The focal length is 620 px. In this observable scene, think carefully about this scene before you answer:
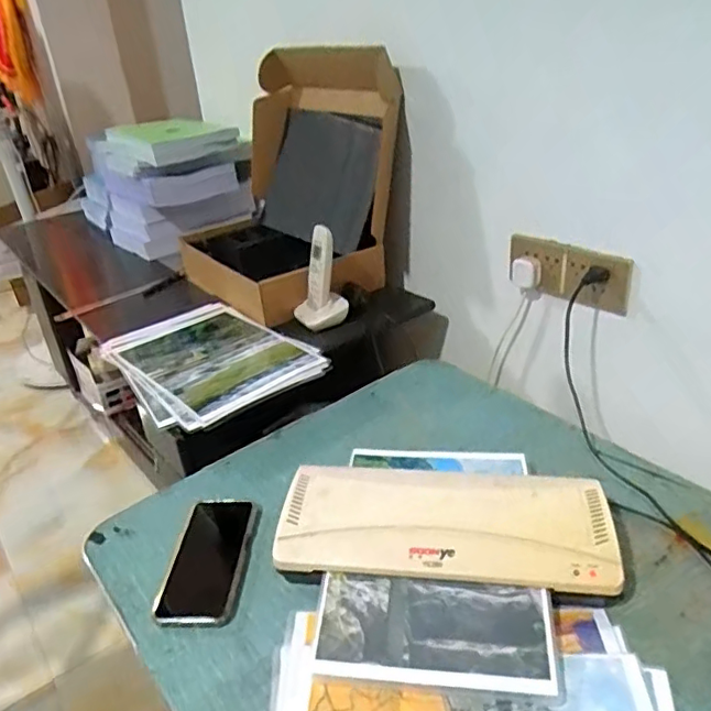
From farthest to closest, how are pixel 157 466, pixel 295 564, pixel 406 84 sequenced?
1. pixel 157 466
2. pixel 406 84
3. pixel 295 564

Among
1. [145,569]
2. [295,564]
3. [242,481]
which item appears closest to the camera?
[295,564]

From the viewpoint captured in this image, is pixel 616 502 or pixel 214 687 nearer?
pixel 214 687

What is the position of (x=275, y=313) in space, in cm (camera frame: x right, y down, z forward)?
(-13.9, -7.4, 108.2)

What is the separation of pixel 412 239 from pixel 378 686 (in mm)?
858

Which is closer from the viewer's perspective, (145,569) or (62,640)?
(145,569)

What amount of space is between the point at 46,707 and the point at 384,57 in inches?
47.39

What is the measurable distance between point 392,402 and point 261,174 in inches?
29.29

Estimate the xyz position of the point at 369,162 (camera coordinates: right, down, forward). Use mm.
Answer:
(25, -352, 1128)

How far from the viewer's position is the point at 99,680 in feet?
3.468

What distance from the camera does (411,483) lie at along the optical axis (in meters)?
0.676

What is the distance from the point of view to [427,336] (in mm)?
1143

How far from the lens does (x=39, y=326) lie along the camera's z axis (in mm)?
2355

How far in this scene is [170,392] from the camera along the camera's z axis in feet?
2.863

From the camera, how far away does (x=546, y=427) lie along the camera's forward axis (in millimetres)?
830

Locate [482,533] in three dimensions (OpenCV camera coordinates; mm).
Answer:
(126, 176, 615)

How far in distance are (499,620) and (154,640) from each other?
0.331 meters

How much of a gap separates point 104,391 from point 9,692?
0.730 metres

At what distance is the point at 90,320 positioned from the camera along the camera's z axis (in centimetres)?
126.2

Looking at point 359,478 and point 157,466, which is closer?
point 359,478

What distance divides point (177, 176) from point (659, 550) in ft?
4.007

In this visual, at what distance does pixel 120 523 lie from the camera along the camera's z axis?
2.440 feet

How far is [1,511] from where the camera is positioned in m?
1.518
